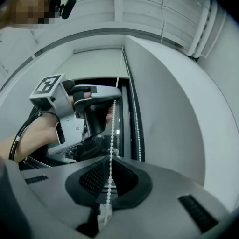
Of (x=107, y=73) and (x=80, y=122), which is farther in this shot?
(x=107, y=73)

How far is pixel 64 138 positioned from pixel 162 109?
0.265 metres

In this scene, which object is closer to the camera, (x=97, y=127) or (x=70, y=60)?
(x=97, y=127)

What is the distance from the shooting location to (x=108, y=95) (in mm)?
146

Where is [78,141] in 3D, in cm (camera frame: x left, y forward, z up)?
(6.5, 10.0, -3.7)

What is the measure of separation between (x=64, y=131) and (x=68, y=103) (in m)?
0.047

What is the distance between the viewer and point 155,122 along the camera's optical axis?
250mm

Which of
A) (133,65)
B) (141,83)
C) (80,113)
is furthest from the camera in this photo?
(133,65)

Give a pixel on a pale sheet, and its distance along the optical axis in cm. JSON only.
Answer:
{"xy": [90, 65], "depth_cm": 53.0}

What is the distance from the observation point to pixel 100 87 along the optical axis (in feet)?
0.457

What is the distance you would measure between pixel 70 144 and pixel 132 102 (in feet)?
1.212

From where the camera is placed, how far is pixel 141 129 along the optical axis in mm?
343

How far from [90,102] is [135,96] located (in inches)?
13.54

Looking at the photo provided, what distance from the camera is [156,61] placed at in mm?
194

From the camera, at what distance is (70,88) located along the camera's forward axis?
4.56 inches

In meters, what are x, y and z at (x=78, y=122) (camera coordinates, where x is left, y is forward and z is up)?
(0.072, 0.114, -0.006)

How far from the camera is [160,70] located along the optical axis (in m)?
0.192

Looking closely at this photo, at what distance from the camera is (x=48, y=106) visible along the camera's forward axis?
9.9 centimetres
